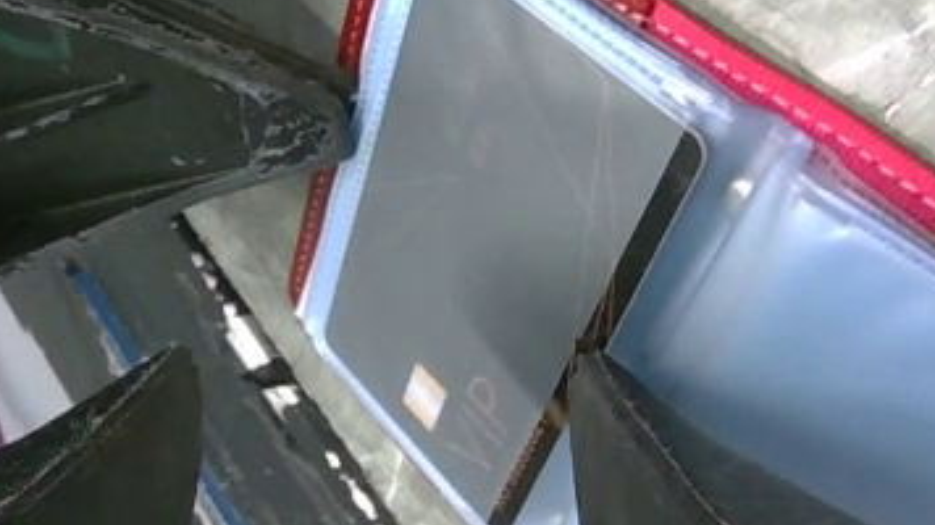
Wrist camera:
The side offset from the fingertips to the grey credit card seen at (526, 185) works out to 0.021 metres right.
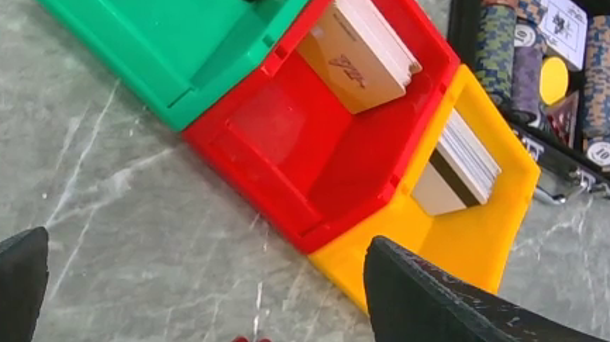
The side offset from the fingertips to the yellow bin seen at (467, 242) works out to 0.195 metres right.
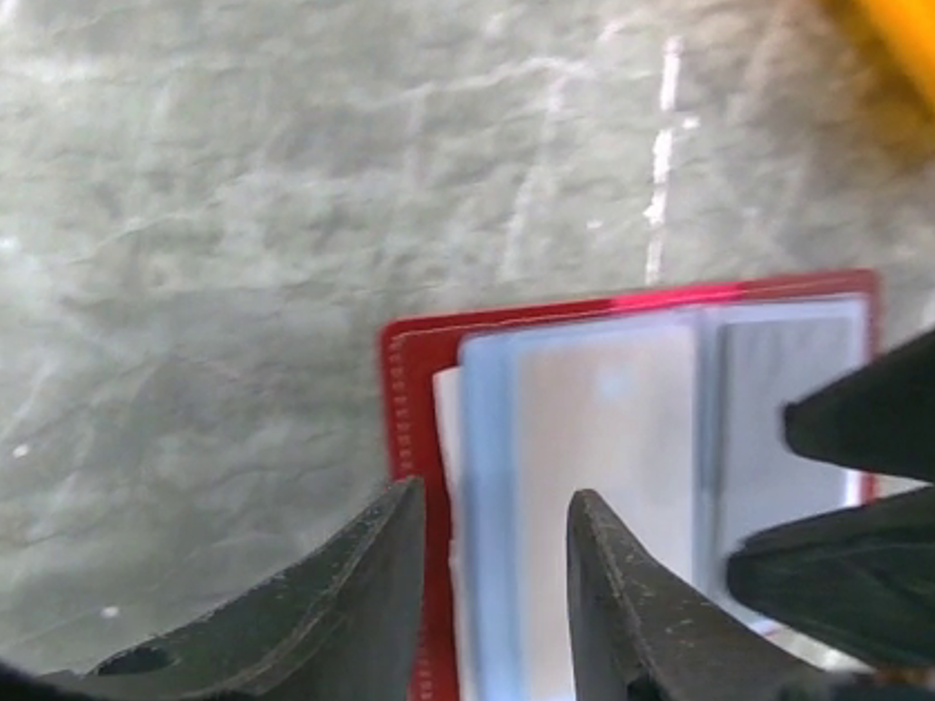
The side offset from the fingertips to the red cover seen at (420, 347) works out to 0.018 metres left.
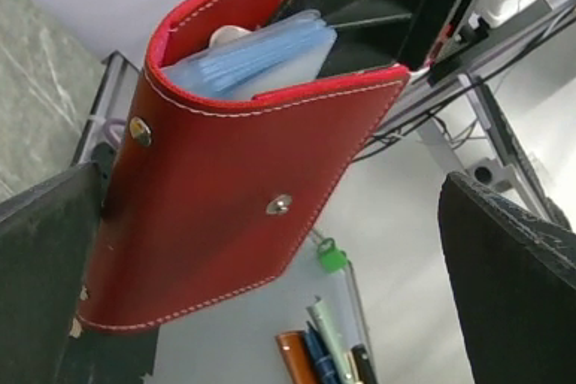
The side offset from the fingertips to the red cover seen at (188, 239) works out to 0.020 metres left.
